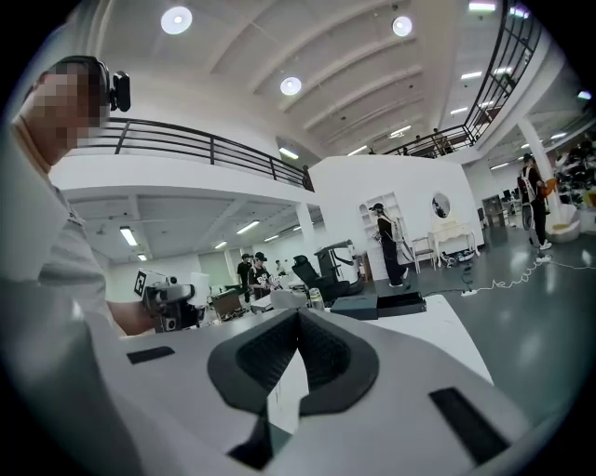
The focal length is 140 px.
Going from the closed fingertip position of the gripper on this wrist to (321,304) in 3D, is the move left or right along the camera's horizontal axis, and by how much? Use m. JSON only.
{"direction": "right", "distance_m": 0.131}

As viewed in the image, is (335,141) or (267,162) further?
(335,141)

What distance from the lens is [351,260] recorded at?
9.012 feet

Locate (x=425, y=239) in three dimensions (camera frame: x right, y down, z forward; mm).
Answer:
(2819, -28, 2549)

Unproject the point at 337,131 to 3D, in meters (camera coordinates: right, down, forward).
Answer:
(1.791, -5.143, 5.539)

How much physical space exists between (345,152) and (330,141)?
133.7cm

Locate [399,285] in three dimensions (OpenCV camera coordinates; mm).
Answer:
(1836, 837, 2221)

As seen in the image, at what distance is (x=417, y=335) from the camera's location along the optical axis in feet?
1.18

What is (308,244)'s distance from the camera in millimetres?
3531

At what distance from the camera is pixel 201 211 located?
9.087ft

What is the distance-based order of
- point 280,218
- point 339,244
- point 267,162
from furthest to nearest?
1. point 280,218
2. point 267,162
3. point 339,244

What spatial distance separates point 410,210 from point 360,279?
196.9 centimetres

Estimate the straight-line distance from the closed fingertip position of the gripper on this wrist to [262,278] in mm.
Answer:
2536

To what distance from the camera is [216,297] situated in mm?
3663

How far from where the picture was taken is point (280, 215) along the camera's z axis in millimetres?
4597

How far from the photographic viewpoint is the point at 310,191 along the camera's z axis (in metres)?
3.96

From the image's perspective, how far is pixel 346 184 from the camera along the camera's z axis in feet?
11.74

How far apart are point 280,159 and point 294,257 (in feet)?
10.29

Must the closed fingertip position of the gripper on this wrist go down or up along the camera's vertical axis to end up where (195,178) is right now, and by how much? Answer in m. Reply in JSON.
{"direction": "up", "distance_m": 0.942}

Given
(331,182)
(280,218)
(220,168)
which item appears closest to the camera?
(220,168)

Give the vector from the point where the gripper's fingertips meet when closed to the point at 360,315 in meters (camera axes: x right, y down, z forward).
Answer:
(0.301, 0.307, 0.491)

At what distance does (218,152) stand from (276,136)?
2.48m

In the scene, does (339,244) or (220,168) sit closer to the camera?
(220,168)

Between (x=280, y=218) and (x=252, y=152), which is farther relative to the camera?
(x=280, y=218)

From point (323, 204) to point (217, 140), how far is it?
317.0cm

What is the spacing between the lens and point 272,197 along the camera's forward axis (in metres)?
2.80

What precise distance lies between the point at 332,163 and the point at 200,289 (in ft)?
14.42
